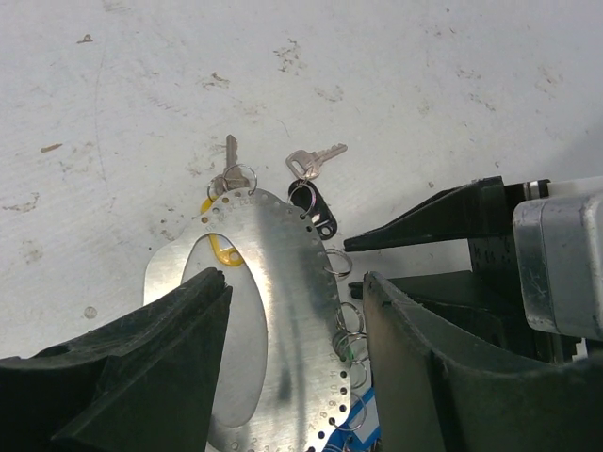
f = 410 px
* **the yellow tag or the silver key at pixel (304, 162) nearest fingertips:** The yellow tag
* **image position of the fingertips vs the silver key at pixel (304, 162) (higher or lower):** Lower
